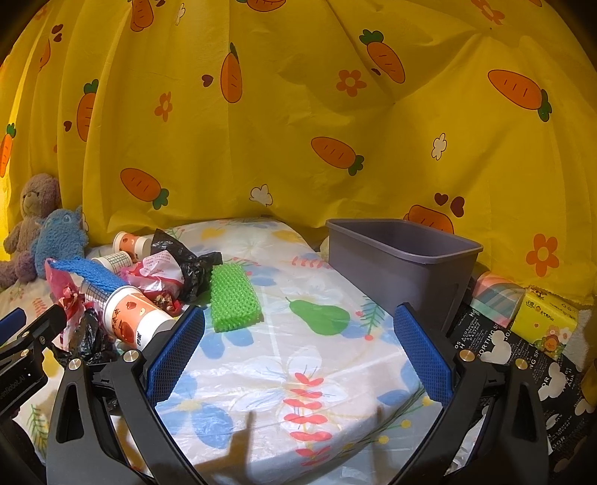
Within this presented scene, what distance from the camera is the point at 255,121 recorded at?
514 mm

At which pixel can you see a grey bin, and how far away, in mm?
(403, 257), 247 mm

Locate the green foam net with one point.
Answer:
(233,298)

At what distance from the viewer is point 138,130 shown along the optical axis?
0.465 metres

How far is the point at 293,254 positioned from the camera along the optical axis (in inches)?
17.70

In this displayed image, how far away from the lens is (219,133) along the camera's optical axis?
1.504 feet

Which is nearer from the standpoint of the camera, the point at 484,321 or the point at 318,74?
the point at 484,321

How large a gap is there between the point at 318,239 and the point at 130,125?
2.163ft

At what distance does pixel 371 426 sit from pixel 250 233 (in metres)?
0.449

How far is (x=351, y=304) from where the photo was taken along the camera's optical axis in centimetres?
30.2

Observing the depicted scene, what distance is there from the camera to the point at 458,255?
0.258 metres

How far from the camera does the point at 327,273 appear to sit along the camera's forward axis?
1.265ft

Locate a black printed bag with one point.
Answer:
(496, 347)

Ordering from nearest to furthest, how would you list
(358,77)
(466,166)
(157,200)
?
(466,166) → (358,77) → (157,200)

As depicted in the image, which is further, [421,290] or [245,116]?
[245,116]

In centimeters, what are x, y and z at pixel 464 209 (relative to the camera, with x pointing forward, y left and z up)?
(44.2, -40.4, 8.3)

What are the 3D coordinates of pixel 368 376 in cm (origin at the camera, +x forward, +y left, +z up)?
(19.0, -7.0, -12.9)

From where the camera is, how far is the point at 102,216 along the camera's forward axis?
429mm

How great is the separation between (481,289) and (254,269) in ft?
1.490

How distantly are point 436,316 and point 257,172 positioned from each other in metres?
0.488
